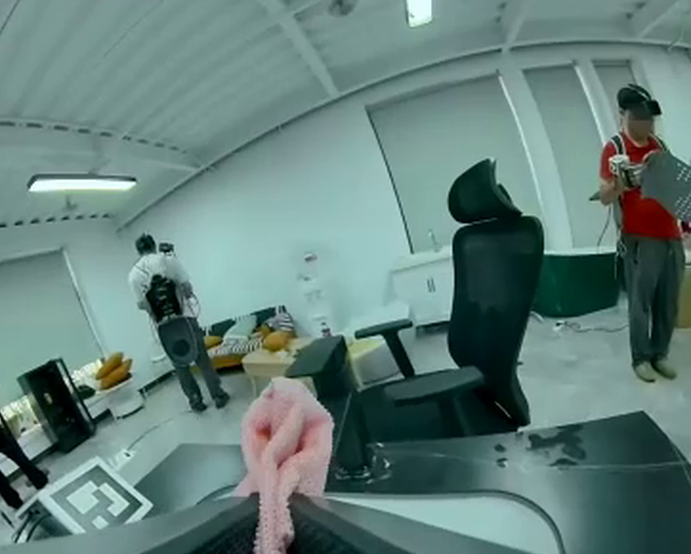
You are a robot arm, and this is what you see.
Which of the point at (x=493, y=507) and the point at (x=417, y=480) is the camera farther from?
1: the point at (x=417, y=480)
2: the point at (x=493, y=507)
1

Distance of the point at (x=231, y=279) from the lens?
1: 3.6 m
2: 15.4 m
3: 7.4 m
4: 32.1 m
1

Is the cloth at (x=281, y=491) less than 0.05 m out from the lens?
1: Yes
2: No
2

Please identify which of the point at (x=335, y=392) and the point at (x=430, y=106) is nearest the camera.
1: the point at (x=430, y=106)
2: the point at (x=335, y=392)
2

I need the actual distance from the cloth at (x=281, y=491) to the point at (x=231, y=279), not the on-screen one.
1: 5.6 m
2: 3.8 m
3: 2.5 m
2

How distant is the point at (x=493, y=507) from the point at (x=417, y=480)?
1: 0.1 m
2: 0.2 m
1

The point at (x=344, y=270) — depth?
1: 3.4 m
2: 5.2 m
1

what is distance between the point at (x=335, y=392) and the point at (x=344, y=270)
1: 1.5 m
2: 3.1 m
2

